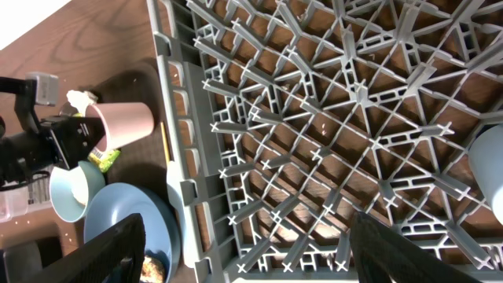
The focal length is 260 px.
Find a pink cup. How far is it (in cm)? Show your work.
Pixel: (126, 118)
Endpoints: (114, 103), (128, 143)
Apparent size = √((128 − 114)² + (143 − 103)²) = 42 px
Physical size ≈ 6.6 cm
Depth = focal length × physical size / apparent size = 260 × 6.6 / 42 = 40.9 cm
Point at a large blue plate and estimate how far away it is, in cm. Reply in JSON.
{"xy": [121, 200], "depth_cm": 45.9}
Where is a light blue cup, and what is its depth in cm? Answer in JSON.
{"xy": [84, 177], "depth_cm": 46.0}
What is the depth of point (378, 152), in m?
0.295
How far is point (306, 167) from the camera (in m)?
0.336
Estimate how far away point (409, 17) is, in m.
0.260
